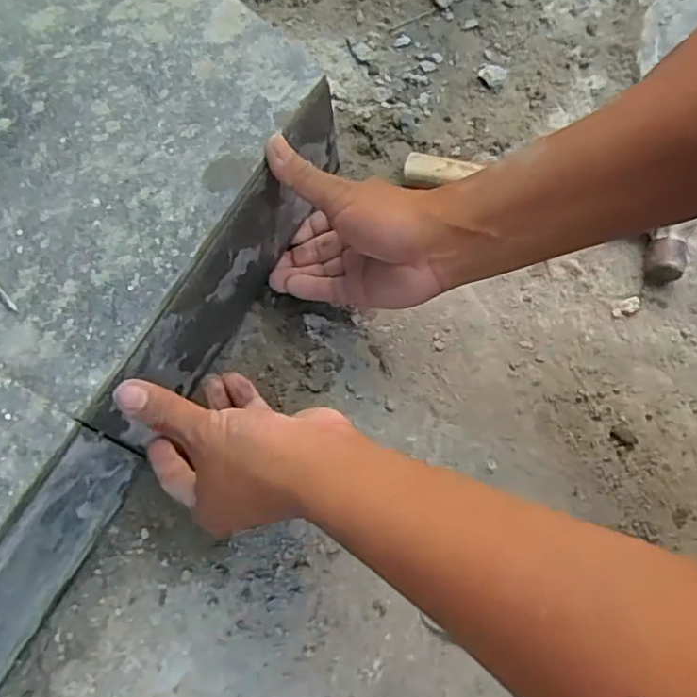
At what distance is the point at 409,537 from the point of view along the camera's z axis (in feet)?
0.809

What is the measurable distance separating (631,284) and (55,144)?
46.3 centimetres

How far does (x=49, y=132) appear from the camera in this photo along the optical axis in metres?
0.376

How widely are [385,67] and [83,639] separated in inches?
23.21

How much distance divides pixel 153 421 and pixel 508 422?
25.5 cm

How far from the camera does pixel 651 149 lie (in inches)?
12.65

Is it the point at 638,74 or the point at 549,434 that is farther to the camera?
the point at 638,74

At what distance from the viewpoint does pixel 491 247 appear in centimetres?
35.6

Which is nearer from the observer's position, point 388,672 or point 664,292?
point 388,672

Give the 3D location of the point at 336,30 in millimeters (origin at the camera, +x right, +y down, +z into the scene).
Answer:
(-14, -354, 667)

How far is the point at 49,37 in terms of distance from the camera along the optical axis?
0.409m

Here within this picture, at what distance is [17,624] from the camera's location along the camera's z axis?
1.133 ft

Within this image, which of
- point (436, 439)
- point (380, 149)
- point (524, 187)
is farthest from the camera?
point (380, 149)

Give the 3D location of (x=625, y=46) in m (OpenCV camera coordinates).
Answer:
(0.288, -0.313, 0.631)

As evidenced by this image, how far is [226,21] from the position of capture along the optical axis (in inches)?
15.85

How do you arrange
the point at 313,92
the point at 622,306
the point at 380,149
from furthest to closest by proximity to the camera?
the point at 380,149 → the point at 622,306 → the point at 313,92

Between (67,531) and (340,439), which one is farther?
(67,531)

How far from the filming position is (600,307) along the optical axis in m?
0.518

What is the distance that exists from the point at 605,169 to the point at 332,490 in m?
0.225

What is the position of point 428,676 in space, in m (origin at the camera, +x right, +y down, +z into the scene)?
(0.048, 0.196, 0.367)

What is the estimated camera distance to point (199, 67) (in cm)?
39.1

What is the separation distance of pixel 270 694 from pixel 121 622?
0.333 ft

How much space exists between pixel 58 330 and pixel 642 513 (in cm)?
41.7
